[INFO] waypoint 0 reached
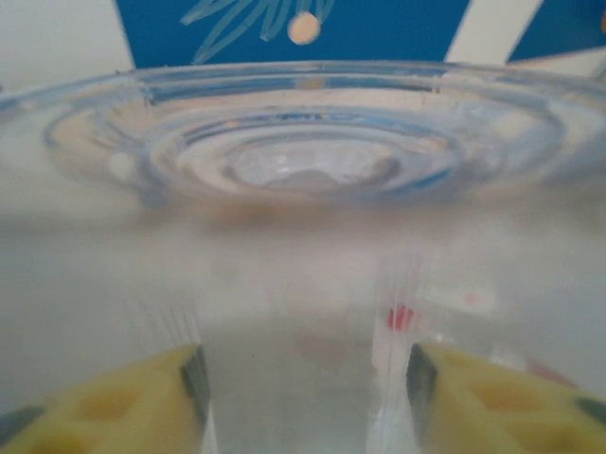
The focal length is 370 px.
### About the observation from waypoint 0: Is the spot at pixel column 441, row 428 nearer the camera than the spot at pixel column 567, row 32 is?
Yes.

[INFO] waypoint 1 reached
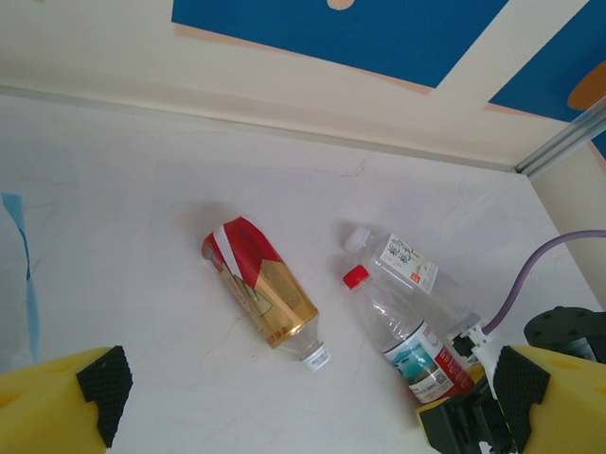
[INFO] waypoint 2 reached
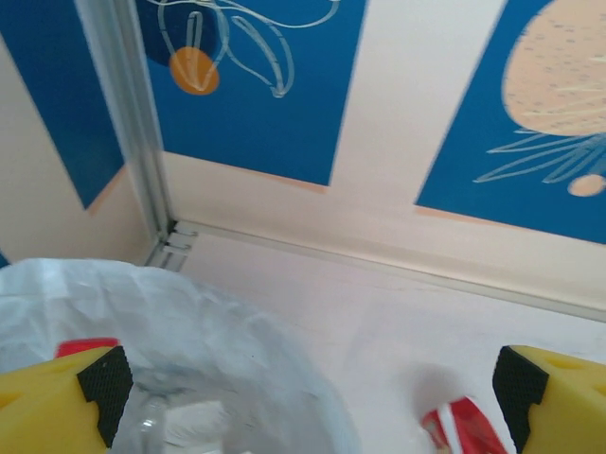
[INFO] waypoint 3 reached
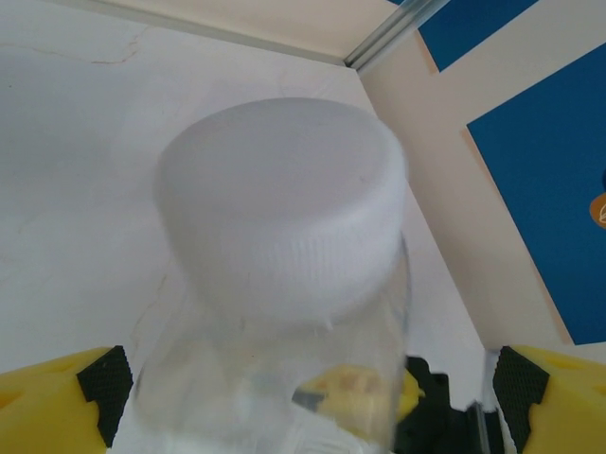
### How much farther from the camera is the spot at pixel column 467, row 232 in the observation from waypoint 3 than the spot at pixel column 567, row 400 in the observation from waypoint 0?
63 cm.

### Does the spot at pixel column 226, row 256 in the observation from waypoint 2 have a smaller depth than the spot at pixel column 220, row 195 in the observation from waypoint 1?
No.

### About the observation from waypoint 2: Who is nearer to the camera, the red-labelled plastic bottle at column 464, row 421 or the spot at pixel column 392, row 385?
The red-labelled plastic bottle at column 464, row 421.

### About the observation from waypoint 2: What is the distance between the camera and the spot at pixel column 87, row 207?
46 cm.

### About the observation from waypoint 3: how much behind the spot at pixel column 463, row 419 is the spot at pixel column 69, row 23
18 cm.

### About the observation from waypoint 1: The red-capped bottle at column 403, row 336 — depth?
43 cm.

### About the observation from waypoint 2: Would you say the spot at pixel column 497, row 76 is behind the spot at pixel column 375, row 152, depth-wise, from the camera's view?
No.

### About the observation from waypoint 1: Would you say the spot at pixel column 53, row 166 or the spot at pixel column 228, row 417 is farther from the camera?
The spot at pixel column 53, row 166.

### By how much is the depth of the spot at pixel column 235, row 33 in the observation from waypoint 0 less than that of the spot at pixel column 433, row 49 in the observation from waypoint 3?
29 cm.

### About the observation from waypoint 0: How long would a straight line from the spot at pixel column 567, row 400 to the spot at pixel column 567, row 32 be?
72 cm.

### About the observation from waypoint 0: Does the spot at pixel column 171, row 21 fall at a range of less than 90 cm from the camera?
Yes.

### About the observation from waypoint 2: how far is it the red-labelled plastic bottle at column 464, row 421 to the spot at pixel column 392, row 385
10 cm.

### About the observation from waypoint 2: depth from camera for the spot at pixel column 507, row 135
43 cm.

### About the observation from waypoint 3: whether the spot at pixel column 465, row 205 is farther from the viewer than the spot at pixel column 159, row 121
Yes.

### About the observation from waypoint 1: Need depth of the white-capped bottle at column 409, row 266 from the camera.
49 cm.

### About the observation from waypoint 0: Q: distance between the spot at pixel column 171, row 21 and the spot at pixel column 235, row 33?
7 cm.

